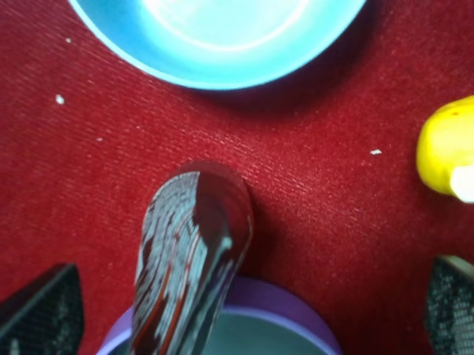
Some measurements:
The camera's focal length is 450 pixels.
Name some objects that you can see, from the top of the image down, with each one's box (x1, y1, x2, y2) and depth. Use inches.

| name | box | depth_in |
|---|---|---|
| blue plastic bowl | [70, 0, 364, 89] | 8.1 |
| yellow plastic toy | [417, 96, 474, 203] | 6.3 |
| dark brown glossy bottle | [132, 162, 253, 355] | 4.6 |
| purple cup | [97, 277, 342, 355] | 8.3 |

